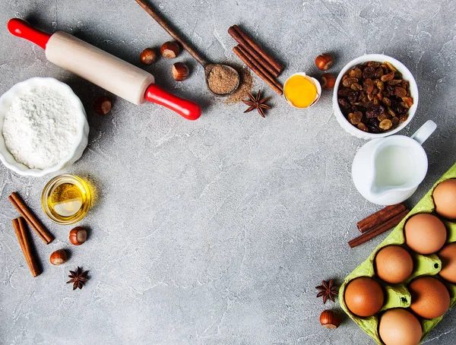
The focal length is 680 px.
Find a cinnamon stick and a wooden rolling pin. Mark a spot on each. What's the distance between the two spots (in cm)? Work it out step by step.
Cinnamon stick: at (378, 229), depth ≈ 77.2 cm
Wooden rolling pin: at (103, 68), depth ≈ 75.5 cm
Gap in the image plane ≈ 36.0 cm
Depth gap = 77.2 - 75.5 = 1.7 cm
Total distance = sqrt(gap in the image plane^2 + depth gap^2) = sqrt(36.0^2 + 1.7^2) = 36.0 cm
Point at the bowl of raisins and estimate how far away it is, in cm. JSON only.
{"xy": [375, 96], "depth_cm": 74.9}
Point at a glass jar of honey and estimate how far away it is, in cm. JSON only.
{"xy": [66, 199], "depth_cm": 78.7}
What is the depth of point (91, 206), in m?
0.794
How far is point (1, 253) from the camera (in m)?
0.797
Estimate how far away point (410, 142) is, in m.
0.718
